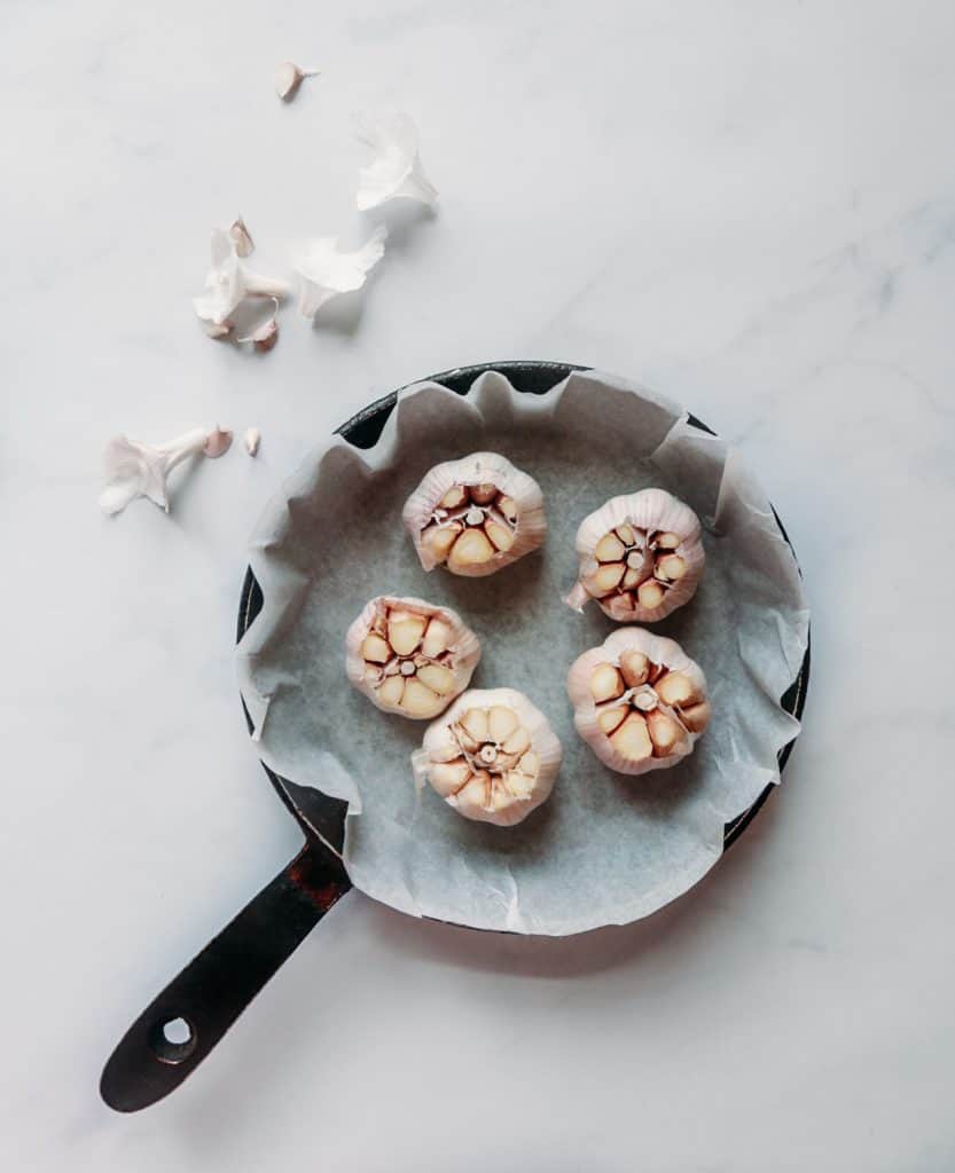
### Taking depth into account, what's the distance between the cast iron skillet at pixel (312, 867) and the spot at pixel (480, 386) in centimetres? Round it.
20 cm

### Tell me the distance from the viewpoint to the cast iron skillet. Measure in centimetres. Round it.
77 cm

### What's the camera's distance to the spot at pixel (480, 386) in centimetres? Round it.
76 cm

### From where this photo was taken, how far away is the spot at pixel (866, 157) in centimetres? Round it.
80 cm

